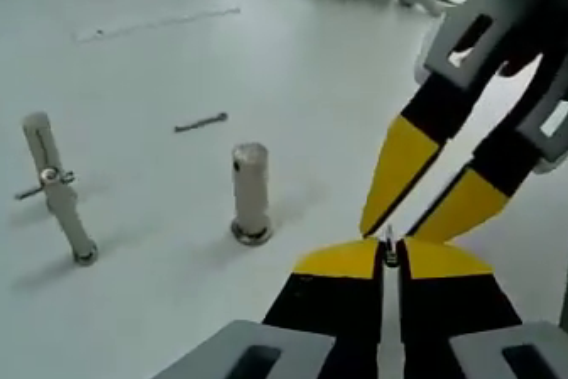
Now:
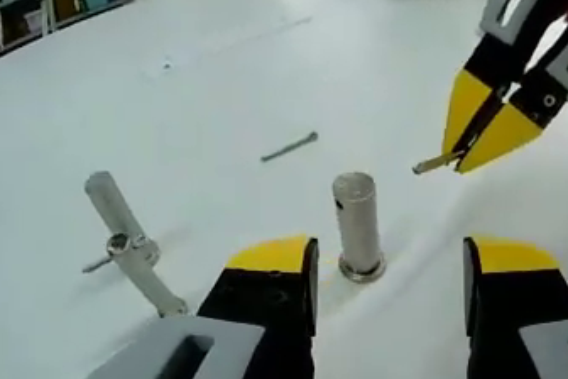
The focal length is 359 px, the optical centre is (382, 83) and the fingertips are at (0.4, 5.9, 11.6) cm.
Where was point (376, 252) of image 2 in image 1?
[263, 218]
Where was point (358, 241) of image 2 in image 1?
[249, 206]
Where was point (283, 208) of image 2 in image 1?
[189, 175]
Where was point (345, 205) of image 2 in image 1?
[242, 170]
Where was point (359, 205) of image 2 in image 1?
[252, 170]
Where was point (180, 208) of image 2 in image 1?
[99, 160]
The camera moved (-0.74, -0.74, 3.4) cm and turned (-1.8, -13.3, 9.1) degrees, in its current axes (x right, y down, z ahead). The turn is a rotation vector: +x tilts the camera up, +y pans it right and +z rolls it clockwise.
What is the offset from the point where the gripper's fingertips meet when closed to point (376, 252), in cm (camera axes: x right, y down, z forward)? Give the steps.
Same point in image 1: (263, 218)
Lens distortion: noticeable, but triangulation still works here
Without the rotation = (263, 218) rotated by (1.8, 13.3, -9.1) degrees = (371, 210)
Disparity in y = 210 − 252 = -42 px
Pixels from centre = 210 − 83 = 127 px
Depth = (focal length × move down − pixels from centre × move ahead) ÷ disparity = (359 × (-0.74) − 127 × 3.4) ÷ (-42) = (-265.66 − 431.8) ÷ (-42) = -697.46 ÷ (-42) = 16.6 cm
Right of the camera ≈ -0.3 cm
Down from the camera ≈ 8.5 cm
From the fingertips = (right, down, depth) − fingertips = (-0.3, 8.5, 16.6) − (0.4, 5.9, 11.6) = (-0.7, 2.6, 5.0) cm
Between the fingers? no
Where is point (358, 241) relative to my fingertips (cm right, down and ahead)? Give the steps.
Same point in image 1: (249, 206)
Lens distortion: noticeable, but triangulation still works here
Without the rotation = (249, 206) rotated by (1.8, 13.3, -9.1) degrees = (357, 200)
Disparity in y = 200 − 241 = -41 px
Pixels from centre = 200 − 83 = 117 px
Depth = (focal length × move down − pixels from centre × move ahead) ÷ disparity = (359 × (-0.74) − 117 × 3.4) ÷ (-41) = (-265.66 − 397.8) ÷ (-41) = -663.46 ÷ (-41) = 16.2 cm
Right of the camera ≈ -1.2 cm
Down from the camera ≈ 7.7 cm
From the fingertips = (right, down, depth) − fingertips = (-1.2, 7.7, 16.2) − (0.4, 5.9, 11.6) = (-1.6, 1.8, 4.6) cm
Between the fingers? no
